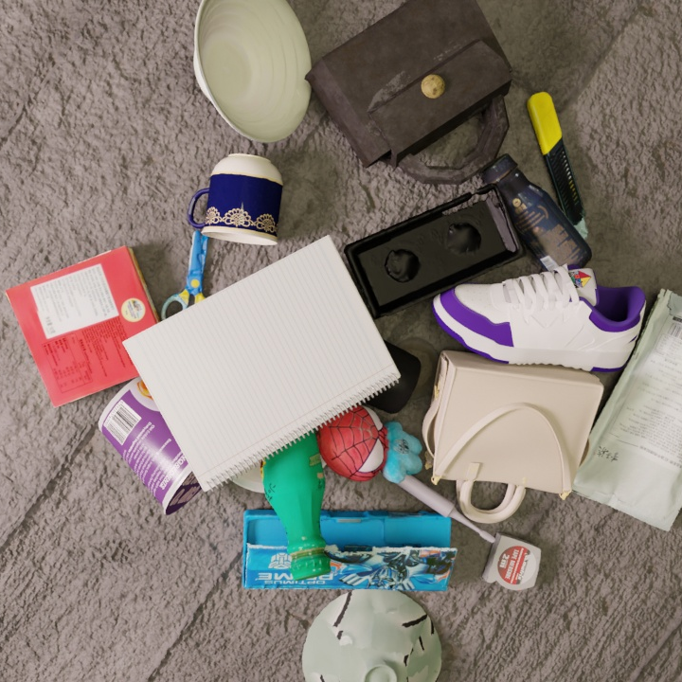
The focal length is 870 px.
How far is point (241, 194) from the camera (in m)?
0.93
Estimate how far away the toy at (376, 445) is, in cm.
99.1
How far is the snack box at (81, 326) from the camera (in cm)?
98.4
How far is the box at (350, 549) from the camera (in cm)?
100.1
